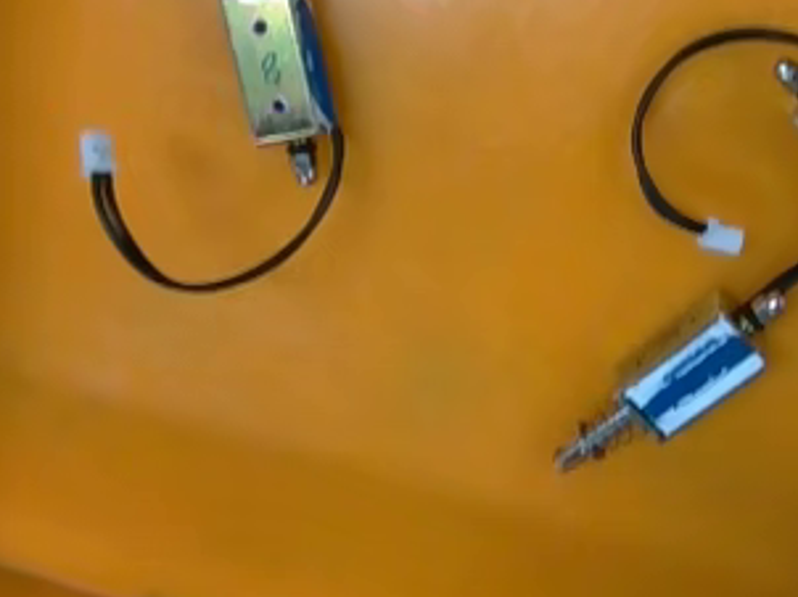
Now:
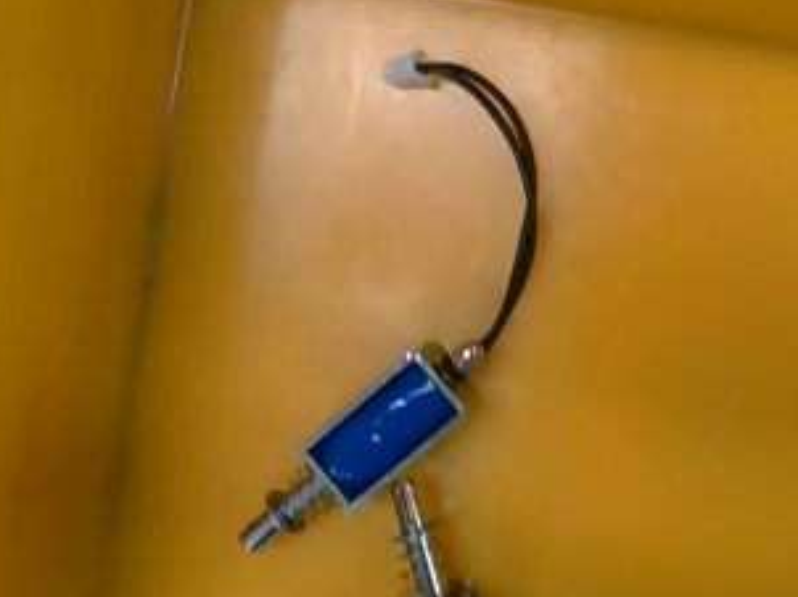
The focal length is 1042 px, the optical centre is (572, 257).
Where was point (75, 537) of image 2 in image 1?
out of view
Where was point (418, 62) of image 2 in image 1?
out of view
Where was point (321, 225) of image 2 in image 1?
out of view
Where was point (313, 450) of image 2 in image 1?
out of view
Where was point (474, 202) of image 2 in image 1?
out of view
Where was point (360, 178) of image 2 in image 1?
out of view
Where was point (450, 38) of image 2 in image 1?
out of view
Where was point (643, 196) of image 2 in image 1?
out of view
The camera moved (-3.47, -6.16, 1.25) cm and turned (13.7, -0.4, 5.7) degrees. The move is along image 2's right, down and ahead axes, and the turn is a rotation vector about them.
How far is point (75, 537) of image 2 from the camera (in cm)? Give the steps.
Same point in image 1: out of view, so can't triangulate
Depth by eye ~ 19.7 cm
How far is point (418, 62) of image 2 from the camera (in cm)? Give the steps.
Same point in image 1: out of view, so can't triangulate
Depth by eye ~ 19.5 cm
